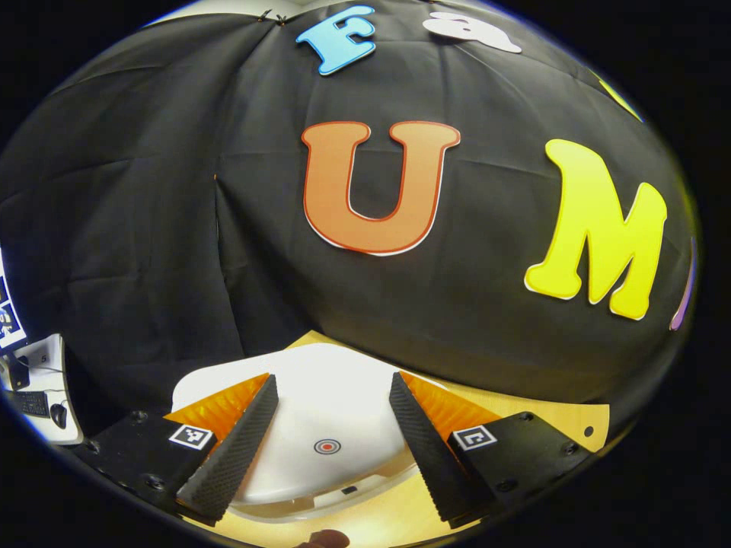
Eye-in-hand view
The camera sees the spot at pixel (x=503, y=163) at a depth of 296 mm.
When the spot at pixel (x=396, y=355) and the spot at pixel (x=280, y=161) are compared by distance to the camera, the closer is the spot at pixel (x=280, y=161).
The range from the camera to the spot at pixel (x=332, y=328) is 590 mm.
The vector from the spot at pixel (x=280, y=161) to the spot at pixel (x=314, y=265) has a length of 273 mm.
